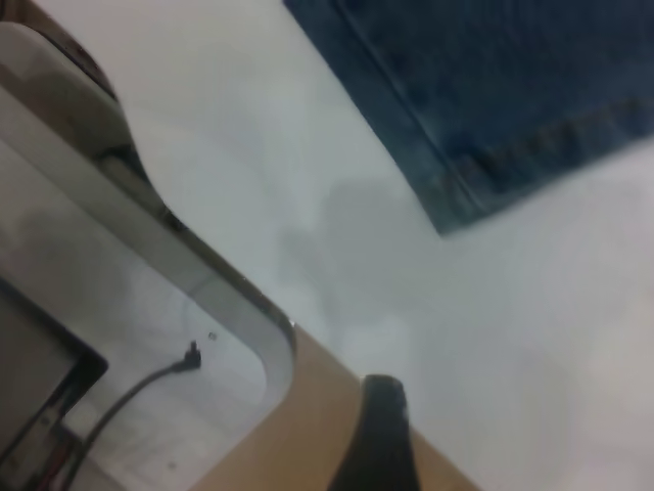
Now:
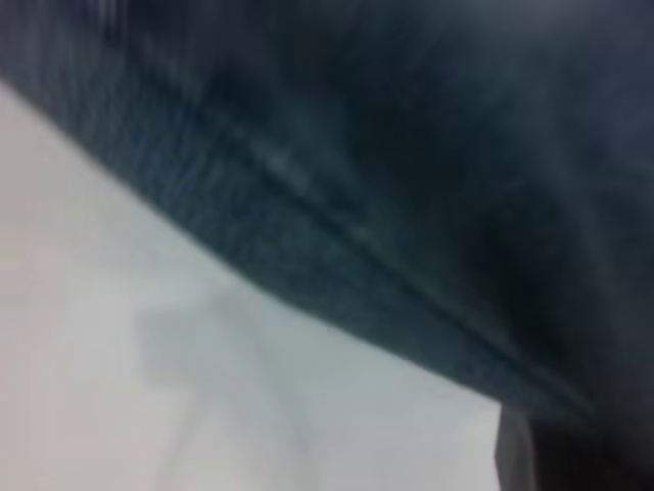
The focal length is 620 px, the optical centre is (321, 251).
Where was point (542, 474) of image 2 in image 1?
on the gripper
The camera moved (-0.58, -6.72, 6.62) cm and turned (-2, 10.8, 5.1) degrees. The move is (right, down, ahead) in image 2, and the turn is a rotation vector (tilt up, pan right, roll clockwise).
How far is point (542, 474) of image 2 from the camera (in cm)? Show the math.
Same point in image 1: it moves with the camera, so can't triangulate
Depth ≈ 8.7 cm
